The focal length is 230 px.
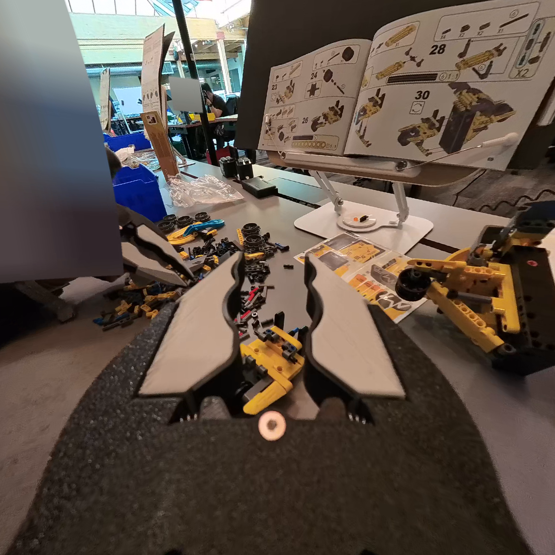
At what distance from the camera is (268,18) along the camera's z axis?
1.254 ft

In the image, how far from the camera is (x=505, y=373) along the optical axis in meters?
0.212

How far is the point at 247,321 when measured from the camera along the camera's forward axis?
0.294 metres

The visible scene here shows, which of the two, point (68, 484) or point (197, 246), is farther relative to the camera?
point (197, 246)

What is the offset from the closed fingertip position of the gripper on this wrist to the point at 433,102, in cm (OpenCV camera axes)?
(16.0, -16.5, 8.6)

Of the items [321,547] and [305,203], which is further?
[305,203]

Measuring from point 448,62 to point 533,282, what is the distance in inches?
8.72

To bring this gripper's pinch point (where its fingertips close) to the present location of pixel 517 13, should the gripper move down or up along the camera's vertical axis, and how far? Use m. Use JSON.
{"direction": "up", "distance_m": 0.208}

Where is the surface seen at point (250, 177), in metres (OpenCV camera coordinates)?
(-0.091, -0.338, 0.789)

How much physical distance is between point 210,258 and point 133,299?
0.129 metres

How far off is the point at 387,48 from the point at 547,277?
0.279 m

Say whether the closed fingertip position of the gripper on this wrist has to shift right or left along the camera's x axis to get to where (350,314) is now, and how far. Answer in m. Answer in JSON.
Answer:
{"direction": "right", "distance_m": 0.028}

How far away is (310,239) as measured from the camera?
0.439m

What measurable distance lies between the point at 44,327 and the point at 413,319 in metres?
0.487

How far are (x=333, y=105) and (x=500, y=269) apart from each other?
0.281 meters

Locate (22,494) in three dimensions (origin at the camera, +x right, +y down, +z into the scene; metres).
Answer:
(-0.196, 0.167, 0.179)

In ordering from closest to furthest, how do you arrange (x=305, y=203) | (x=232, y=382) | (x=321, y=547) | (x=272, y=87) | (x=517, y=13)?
(x=321, y=547), (x=232, y=382), (x=517, y=13), (x=272, y=87), (x=305, y=203)

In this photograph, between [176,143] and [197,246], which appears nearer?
[197,246]

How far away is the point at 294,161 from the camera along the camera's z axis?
0.380 m

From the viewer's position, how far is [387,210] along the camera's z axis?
490mm

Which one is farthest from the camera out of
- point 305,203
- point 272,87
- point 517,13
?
point 305,203

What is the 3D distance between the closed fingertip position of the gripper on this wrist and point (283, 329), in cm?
12.4

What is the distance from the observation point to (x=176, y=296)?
1.138ft

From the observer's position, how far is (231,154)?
0.835 m

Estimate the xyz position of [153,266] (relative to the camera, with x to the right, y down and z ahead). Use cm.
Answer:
(-16.3, -1.5, 30.6)

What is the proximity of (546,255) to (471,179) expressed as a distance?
10.184 feet

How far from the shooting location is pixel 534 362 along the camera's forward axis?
186 mm
